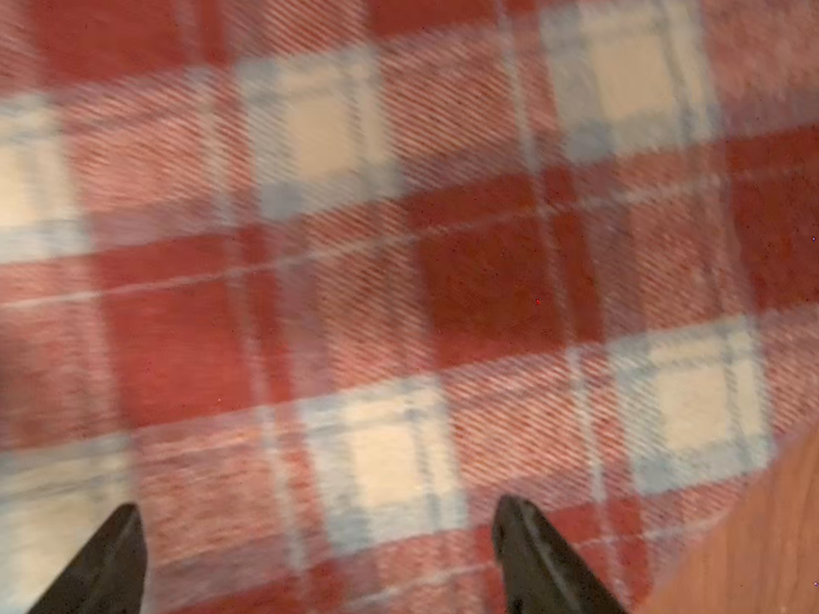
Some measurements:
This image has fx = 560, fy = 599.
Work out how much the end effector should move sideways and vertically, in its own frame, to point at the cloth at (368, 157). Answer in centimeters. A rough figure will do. 1 cm to the right and 3 cm up.
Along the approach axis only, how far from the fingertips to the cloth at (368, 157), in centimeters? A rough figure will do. 10 cm.
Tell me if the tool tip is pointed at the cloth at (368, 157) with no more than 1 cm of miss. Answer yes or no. No.
